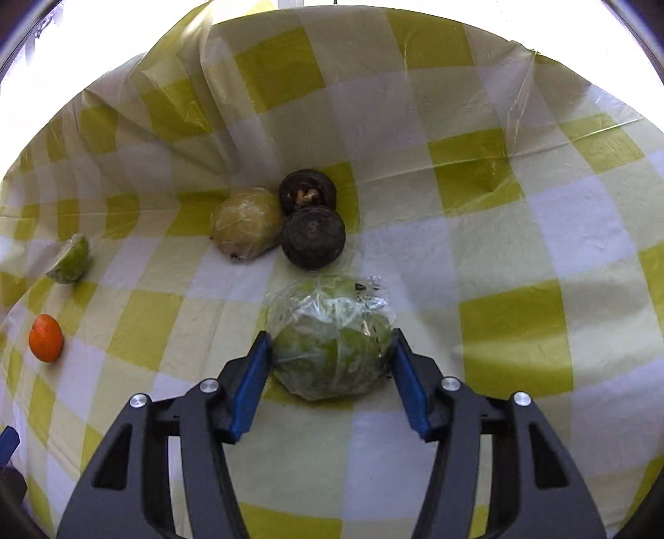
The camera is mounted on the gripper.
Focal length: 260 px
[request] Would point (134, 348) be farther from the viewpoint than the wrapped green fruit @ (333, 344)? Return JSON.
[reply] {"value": true}
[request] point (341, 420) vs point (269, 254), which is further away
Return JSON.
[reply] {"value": "point (269, 254)"}
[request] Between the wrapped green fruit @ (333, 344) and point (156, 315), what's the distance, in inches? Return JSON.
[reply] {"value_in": 5.1}
